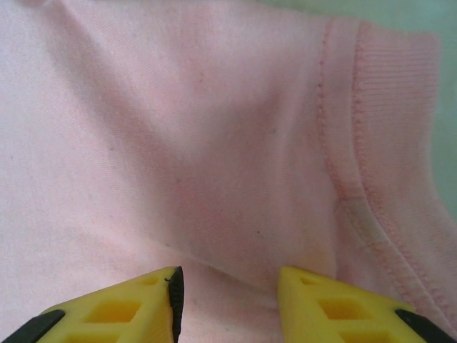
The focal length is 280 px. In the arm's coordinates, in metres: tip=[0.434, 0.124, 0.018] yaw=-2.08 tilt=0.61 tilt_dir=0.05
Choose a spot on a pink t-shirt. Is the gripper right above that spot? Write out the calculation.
Pink t-shirt: pixel (230, 141)
Spot straight below the gripper: (236, 275)
Offset right in the image ≈ -0.001 m
Offset up in the image ≈ 0.047 m
Image right, in the arm's axes = (cos(yaw), sin(yaw)) = (cos(-2.08), sin(-2.08)) = (-0.487, -0.873)
Image up, in the arm's axes = (-sin(yaw), cos(yaw)) = (0.873, -0.487)
Move = offset right × image right + offset up × image up = -0.001 × (-0.487, -0.873) + 0.047 × (0.873, -0.487) = (0.042, -0.022) m
Goal = tip + move = (0.434, 0.124) + (0.042, -0.022) = (0.476, 0.102) m
Distance to move = √(0.042² + (-0.022)²) = 0.047 m
Lined up (within 0.02 m)? 0.047 ≥ 0.02, so no
